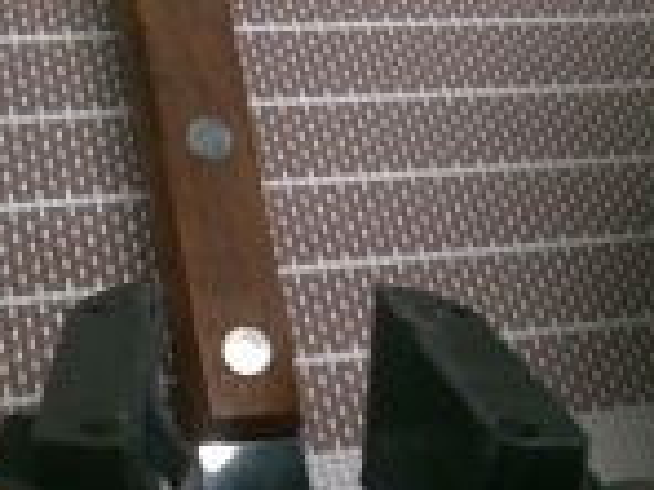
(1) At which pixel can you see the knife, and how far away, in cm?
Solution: (218, 200), 12.0 centimeters
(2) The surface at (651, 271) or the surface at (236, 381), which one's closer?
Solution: the surface at (236, 381)
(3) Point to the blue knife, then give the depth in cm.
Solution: I can't answer that: there isn't a blue knife in the photo.
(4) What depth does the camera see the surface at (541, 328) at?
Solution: approximately 13.8 centimeters
